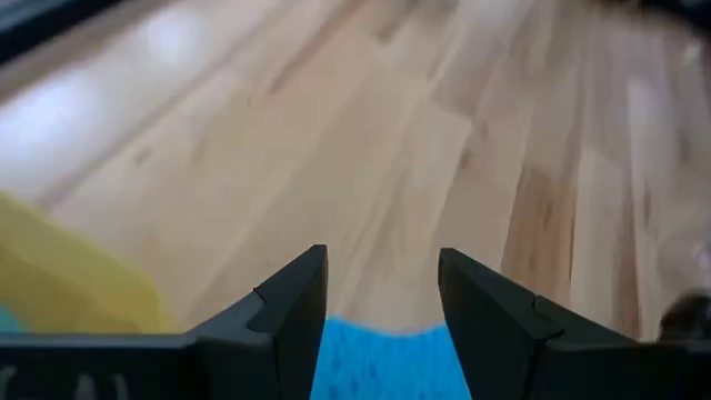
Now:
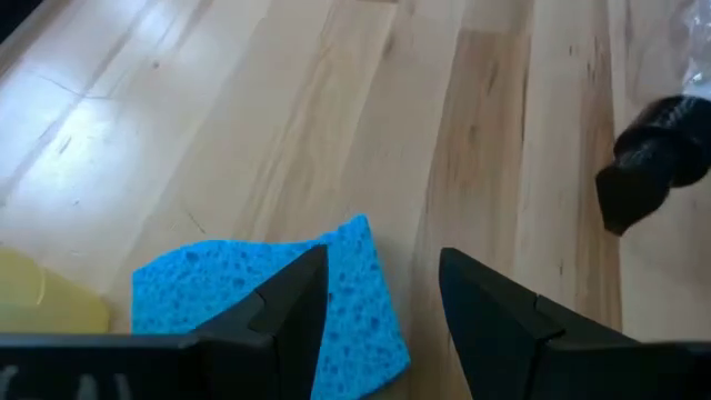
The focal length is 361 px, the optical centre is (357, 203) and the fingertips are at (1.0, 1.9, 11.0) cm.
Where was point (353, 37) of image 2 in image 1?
[434, 140]
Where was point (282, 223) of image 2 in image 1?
[364, 300]
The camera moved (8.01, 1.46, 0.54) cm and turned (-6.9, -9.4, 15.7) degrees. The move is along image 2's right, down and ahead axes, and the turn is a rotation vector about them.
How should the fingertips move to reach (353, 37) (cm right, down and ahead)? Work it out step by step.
In image 1: (434, 140)
Lens distortion: small
Without the rotation = (434, 140) rotated by (6.9, 9.4, -15.7) degrees = (473, 62)
Disparity in x = 473 - 353 = 120 px
Pixels from centre = 473 - 357 = 116 px
Depth = (focal length · move right - pixels from centre · move ahead) / disparity = (361 · 8.01 - 116 · 0.54) / 120 = (2891.61 - 62.64) / 120 = 2828.97 / 120 = 23.6 cm
Right of the camera = (x - centre x) · depth / focal length = (353 - 357) · 23.6 / 361 = -0.3 cm
Down from the camera = (y - centre y) · depth / focal length = (37 - 203) · 23.6 / 361 = -10.9 cm
From the fingertips = (right, down, depth) - fingertips = (-0.3, -10.9, 23.6) - (1.0, 1.9, 11.0) = (-1.3, -12.8, 12.6) cm
If I closed now, would that point be between the fingertips? no
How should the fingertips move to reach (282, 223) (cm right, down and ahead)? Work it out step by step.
In image 1: (364, 300)
Lens distortion: small
Without the rotation = (364, 300) rotated by (6.9, 9.4, -15.7) degrees = (443, 243)
Disparity in x = 443 - 282 = 161 px
Pixels from centre = 443 - 357 = 86 px
Depth = (focal length · move right - pixels from centre · move ahead) / disparity = (361 · 8.01 - 86 · 0.54) / 161 = (2891.61 - 46.44) / 161 = 2845.17 / 161 = 17.7 cm
Right of the camera = (x - centre x) · depth / focal length = (282 - 357) · 17.7 / 361 = -3.7 cm
Down from the camera = (y - centre y) · depth / focal length = (223 - 203) · 17.7 / 361 = 1.0 cm
From the fingertips = (right, down, depth) - fingertips = (-3.7, 1.0, 17.7) - (1.0, 1.9, 11.0) = (-4.7, -0.9, 6.7) cm
If I closed now, would that point be between the fingertips? no
